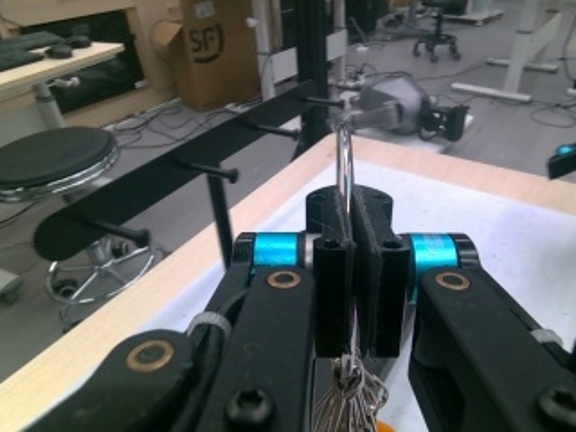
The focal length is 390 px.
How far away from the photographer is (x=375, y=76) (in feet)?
8.59

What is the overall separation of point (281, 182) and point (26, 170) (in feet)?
2.24

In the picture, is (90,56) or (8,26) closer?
(90,56)

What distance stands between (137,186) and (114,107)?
2.57 metres

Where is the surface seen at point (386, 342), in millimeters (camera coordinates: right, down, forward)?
(21, 28, 84)

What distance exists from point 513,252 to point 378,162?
0.27m

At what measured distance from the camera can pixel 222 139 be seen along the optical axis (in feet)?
0.87

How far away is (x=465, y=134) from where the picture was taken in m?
2.00

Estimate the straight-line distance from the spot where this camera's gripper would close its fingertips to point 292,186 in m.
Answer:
0.47

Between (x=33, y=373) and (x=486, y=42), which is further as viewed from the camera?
(x=486, y=42)

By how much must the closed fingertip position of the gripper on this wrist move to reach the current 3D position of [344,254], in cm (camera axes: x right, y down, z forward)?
(-0.4, 0.1, -3.0)

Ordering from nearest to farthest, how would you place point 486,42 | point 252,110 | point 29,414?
point 252,110, point 29,414, point 486,42

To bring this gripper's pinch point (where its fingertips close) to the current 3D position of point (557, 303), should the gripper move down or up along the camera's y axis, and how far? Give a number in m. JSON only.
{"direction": "down", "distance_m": 0.075}

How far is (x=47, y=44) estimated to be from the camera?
1380 mm

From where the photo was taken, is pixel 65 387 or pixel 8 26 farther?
pixel 8 26

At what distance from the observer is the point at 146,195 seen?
22.6cm

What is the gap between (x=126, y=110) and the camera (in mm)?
2551

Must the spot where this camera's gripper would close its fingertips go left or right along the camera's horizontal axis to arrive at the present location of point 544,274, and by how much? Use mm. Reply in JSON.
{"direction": "right", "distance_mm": 245}

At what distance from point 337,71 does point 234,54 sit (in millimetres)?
690

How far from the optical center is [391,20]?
3804 millimetres

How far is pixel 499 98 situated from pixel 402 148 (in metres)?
2.12

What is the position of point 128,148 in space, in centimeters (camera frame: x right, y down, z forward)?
(-87.0, -37.1, 219.4)

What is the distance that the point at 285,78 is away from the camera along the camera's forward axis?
220.7 centimetres

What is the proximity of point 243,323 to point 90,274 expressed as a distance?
4.670ft

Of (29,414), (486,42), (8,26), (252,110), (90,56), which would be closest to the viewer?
(252,110)

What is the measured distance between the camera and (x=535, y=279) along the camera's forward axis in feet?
1.23

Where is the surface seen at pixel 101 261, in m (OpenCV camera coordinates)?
(-0.560, 0.138, 1.210)
